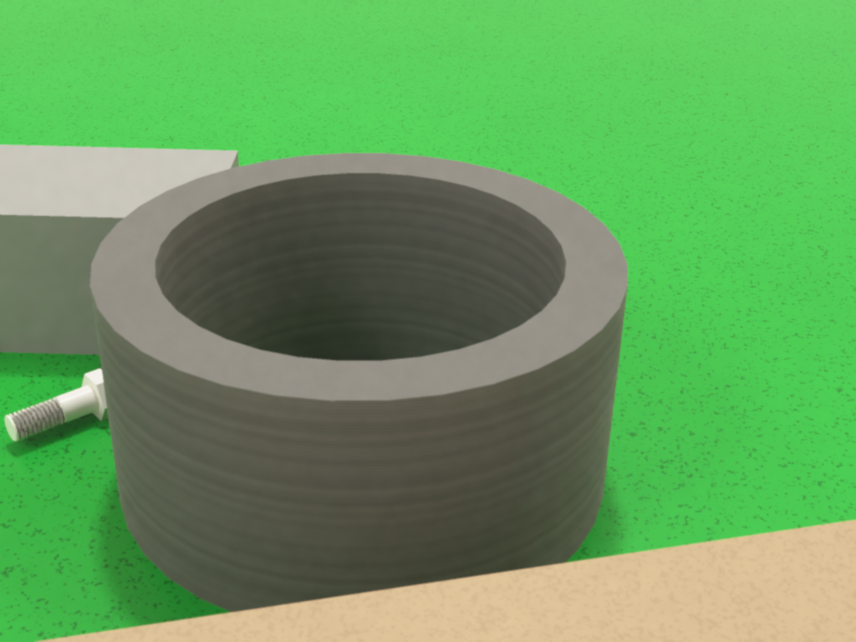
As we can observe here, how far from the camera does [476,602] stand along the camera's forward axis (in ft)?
0.53

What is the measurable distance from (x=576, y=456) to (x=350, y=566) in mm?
44

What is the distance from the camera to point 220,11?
0.53m

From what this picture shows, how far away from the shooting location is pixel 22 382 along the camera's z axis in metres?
0.27

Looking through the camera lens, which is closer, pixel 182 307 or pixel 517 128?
pixel 182 307

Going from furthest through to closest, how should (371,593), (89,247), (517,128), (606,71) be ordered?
(606,71), (517,128), (89,247), (371,593)

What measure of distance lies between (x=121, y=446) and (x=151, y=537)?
1.7 centimetres

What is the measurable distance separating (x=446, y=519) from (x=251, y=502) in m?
0.03

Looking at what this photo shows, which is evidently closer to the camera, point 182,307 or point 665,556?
point 665,556

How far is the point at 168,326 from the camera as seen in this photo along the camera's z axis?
0.20 m

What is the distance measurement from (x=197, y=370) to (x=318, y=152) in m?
0.21

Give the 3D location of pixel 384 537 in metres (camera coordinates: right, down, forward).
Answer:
(-0.007, 0.035, 0.194)

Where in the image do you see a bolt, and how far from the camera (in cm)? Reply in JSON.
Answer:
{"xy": [60, 409], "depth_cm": 25.1}

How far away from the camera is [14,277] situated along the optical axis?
0.889 ft

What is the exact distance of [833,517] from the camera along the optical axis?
0.769ft

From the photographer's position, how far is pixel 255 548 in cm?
19.9

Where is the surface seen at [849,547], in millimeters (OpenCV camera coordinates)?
(61, 32, 172)

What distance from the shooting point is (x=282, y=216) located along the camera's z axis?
25.6cm
